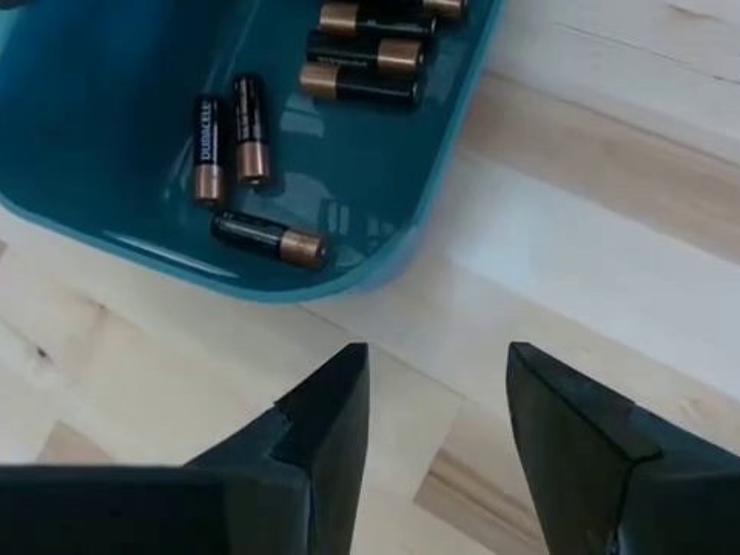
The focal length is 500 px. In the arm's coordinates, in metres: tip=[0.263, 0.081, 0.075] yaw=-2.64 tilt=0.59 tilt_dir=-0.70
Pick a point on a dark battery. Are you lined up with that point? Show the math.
Dark battery: pixel (255, 233)
Spot straight below the gripper: (467, 372)
Gap right in the picture ≈ -0.081 m
Gap up in the picture ≈ 0.054 m
Picture right, in the arm's axes = (cos(yaw), sin(yaw)) = (cos(-2.64), sin(-2.64)) = (-0.877, -0.481)
Picture up, in the arm's axes = (-sin(yaw), cos(yaw)) = (0.481, -0.877)
Move = gap right · picture right + gap up · picture up = -0.081 · (-0.877, -0.481) + 0.054 · (0.481, -0.877) = (0.097, -0.008) m
Goal = tip + move = (0.263, 0.081) + (0.097, -0.008) = (0.360, 0.073) m
Length of the move = √(0.097² + (-0.008)²) = 0.097 m
Lined up (within 0.02 m)? 0.097 ≥ 0.02, so no
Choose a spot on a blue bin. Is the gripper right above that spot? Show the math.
Blue bin: pixel (105, 63)
Spot straight below the gripper: (467, 372)
Gap right in the picture ≈ -0.128 m
Gap up in the picture ≈ 0.114 m
Picture right, in the arm's axes = (cos(yaw), sin(yaw)) = (cos(-2.64), sin(-2.64)) = (-0.877, -0.481)
Picture up, in the arm's axes = (-sin(yaw), cos(yaw)) = (0.481, -0.877)
Move = gap right · picture right + gap up · picture up = -0.128 · (-0.877, -0.481) + 0.114 · (0.481, -0.877) = (0.167, -0.038) m
Goal = tip + move = (0.263, 0.081) + (0.167, -0.038) = (0.430, 0.043) m
Length of the move = √(0.167² + (-0.038)²) = 0.171 m
Lined up (within 0.02 m)? 0.171 ≥ 0.02, so no
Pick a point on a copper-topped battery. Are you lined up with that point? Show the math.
Copper-topped battery: pixel (248, 87)
Spot straight below the gripper: (467, 372)
Gap right in the picture ≈ -0.088 m
Gap up in the picture ≈ 0.119 m
Picture right, in the arm's axes = (cos(yaw), sin(yaw)) = (cos(-2.64), sin(-2.64)) = (-0.877, -0.481)
Picture up, in the arm's axes = (-sin(yaw), cos(yaw)) = (0.481, -0.877)
Move = gap right · picture right + gap up · picture up = -0.088 · (-0.877, -0.481) + 0.119 · (0.481, -0.877) = (0.134, -0.062) m
Goal = tip + move = (0.263, 0.081) + (0.134, -0.062) = (0.397, 0.019) m
Length of the move = √(0.134² + (-0.062)²) = 0.148 m
Lined up (within 0.02 m)? 0.148 ≥ 0.02, so no
